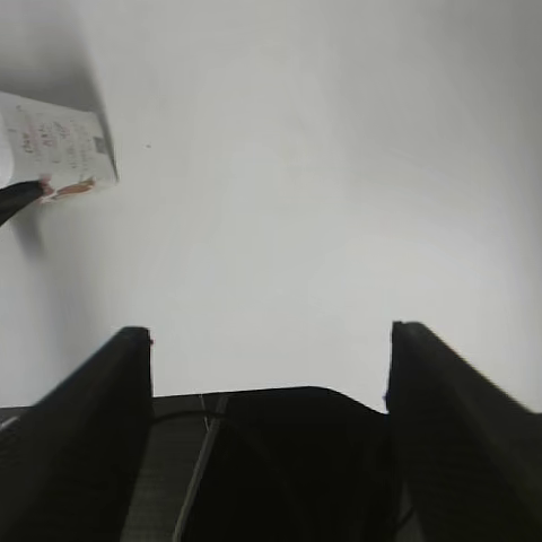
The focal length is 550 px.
With respect to the gripper, is the bottle seen at (19, 140) located on the left or on the right? Use a full sentence.
In this image, the bottle seen at (19, 140) sits on the gripper's left.
How far forward of the tool tip is the bottle seen at (19, 140), along the tool axis? Use a full sentence.
Counting only the direction the gripper points, the bottle seen at (19, 140) is ahead of the jaw tips by 20.9 centimetres.
